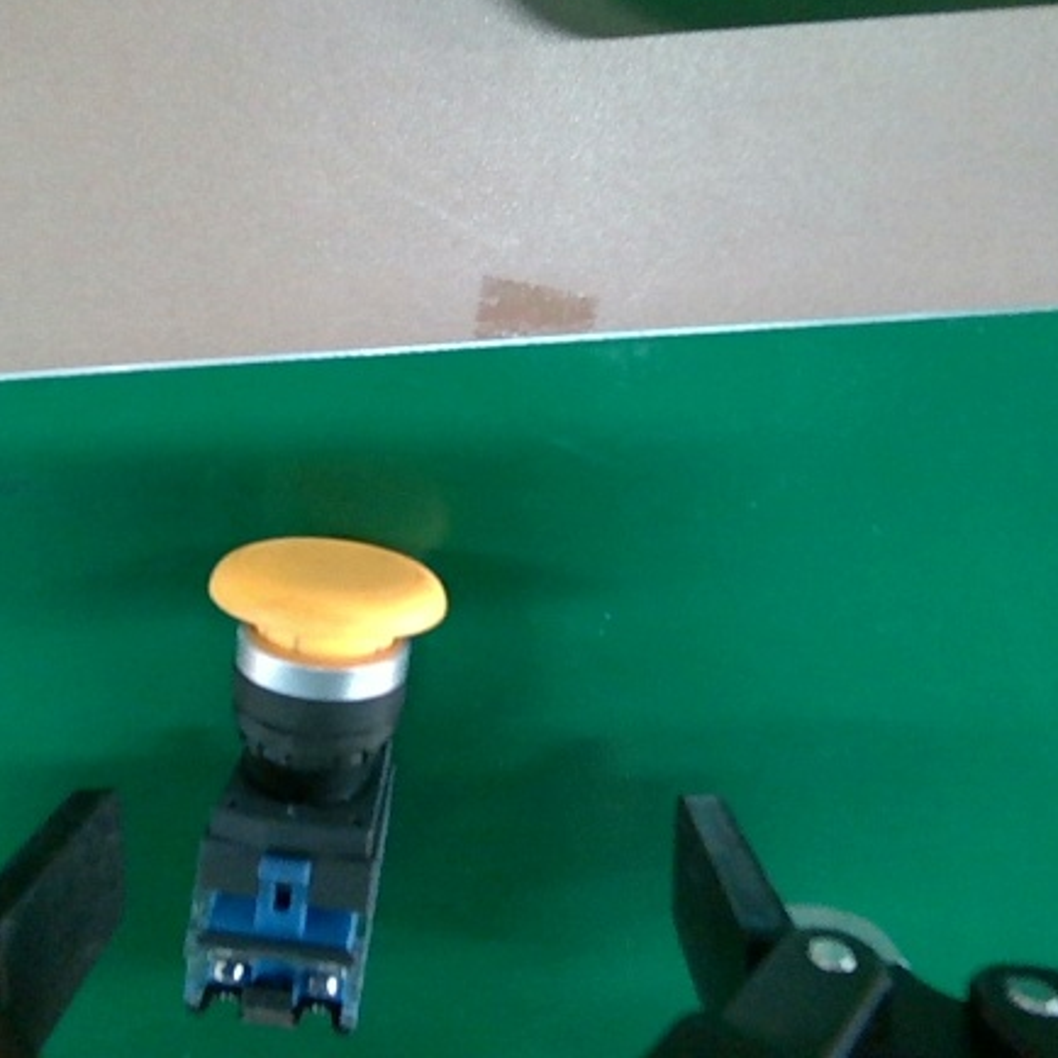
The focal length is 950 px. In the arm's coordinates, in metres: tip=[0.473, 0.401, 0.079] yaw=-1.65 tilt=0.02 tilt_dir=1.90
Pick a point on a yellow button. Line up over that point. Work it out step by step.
Yellow button: pixel (325, 720)
Going straight down, the gripper lands at: (414, 776)
Offset right in the picture ≈ -0.012 m
Offset up in the picture ≈ 0.023 m
Picture right, in the arm's axes = (cos(yaw), sin(yaw)) = (cos(-1.65), sin(-1.65)) = (-0.079, -0.997)
Picture up, in the arm's axes = (-sin(yaw), cos(yaw)) = (0.997, -0.079)
Move = offset right × picture right + offset up × picture up = -0.012 × (-0.079, -0.997) + 0.023 × (0.997, -0.079) = (0.024, 0.010) m
Target = tip + move = (0.473, 0.401) + (0.024, 0.010) = (0.497, 0.411) m
Distance to move = √(0.024² + 0.010²) = 0.026 m
Already lined up (within 0.02 m)? 0.026 ≥ 0.02, so no
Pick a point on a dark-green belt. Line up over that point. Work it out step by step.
Dark-green belt: pixel (781, 522)
Going straight down, the gripper lands at: (414, 776)
Offset right in the picture ≈ 0.068 m
Offset up in the picture ≈ 0.049 m
Picture right, in the arm's axes = (cos(yaw), sin(yaw)) = (cos(-1.65), sin(-1.65)) = (-0.079, -0.997)
Picture up, in the arm's axes = (-sin(yaw), cos(yaw)) = (0.997, -0.079)
Move = offset right × picture right + offset up × picture up = 0.068 × (-0.079, -0.997) + 0.049 × (0.997, -0.079) = (0.043, -0.072) m
Target = tip + move = (0.473, 0.401) + (0.043, -0.072) = (0.516, 0.329) m
Distance to move = √(0.043² + (-0.072)²) = 0.084 m
Already lined up (within 0.02 m)? 0.084 ≥ 0.02, so no
